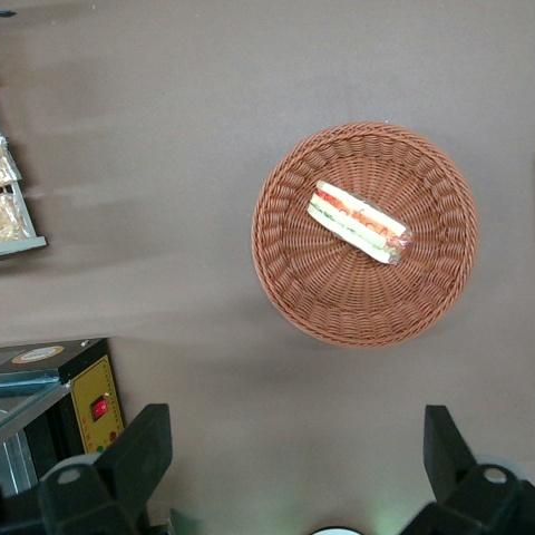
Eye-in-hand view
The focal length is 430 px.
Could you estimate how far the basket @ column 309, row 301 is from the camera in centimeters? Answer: Approximately 61.2 cm.
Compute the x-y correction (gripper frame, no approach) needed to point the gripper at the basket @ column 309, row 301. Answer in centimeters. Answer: 1.9 cm to the left, then 6.2 cm down.
